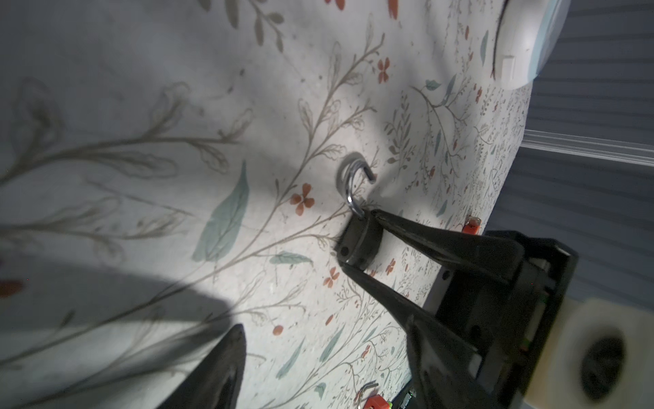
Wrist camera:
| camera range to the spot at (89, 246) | 6cm. |
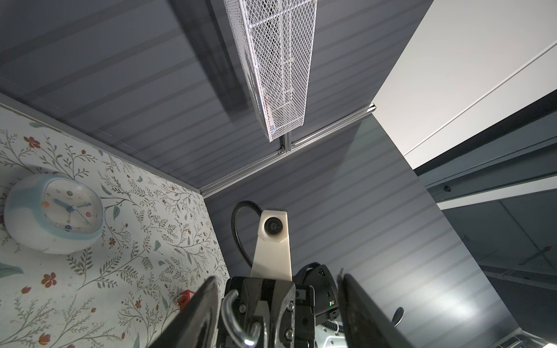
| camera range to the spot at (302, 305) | 21cm. |
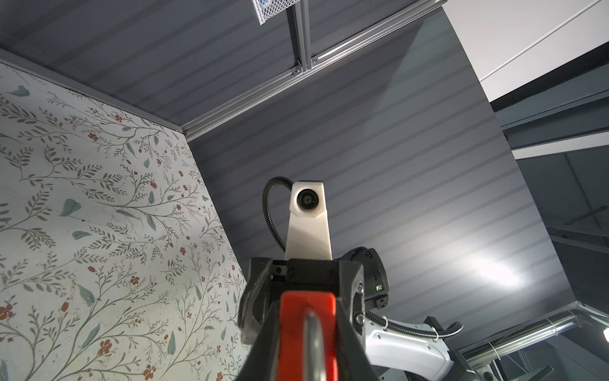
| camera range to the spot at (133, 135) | 47cm. |
